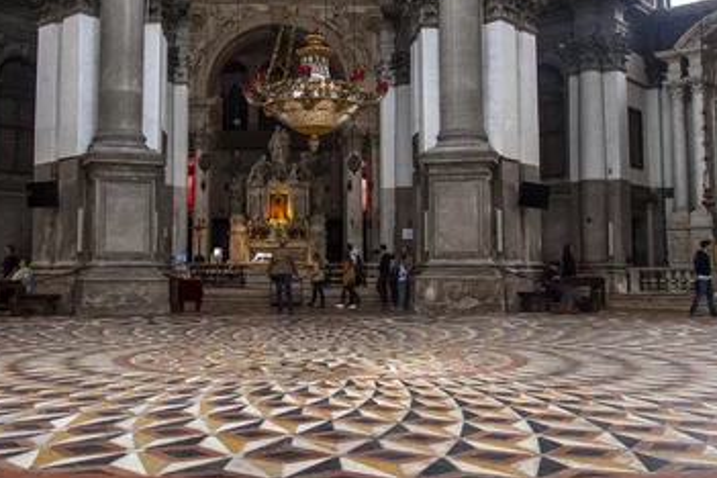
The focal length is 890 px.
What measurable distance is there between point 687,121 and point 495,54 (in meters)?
9.78

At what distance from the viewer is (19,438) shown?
173 inches

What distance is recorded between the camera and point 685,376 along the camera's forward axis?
714 centimetres

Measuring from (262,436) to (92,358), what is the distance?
157 inches

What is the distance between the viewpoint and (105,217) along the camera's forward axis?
14.6 m

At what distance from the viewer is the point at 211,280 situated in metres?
25.8

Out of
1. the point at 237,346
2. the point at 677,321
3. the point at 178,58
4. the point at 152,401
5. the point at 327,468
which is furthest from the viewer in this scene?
the point at 178,58

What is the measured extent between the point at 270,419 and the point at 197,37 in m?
29.6

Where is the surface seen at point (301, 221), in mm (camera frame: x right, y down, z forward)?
(-2254, -690, 34962)

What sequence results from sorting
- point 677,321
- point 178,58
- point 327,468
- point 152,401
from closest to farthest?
point 327,468 < point 152,401 < point 677,321 < point 178,58

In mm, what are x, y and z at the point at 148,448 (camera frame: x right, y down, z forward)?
(-995, 986, 4226)

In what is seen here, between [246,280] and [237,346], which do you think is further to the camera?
[246,280]

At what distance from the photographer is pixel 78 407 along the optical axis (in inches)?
210

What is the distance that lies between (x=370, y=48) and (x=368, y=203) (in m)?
5.90

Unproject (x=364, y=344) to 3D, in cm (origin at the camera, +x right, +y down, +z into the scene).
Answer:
(6, 113, 981)

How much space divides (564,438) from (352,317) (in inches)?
406

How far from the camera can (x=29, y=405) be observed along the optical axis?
5.37m

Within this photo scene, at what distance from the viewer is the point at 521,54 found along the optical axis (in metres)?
17.1

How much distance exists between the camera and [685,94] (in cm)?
2408

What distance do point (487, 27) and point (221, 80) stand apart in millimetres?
25441

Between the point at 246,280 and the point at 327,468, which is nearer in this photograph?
the point at 327,468

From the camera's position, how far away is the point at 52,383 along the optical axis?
6.38m
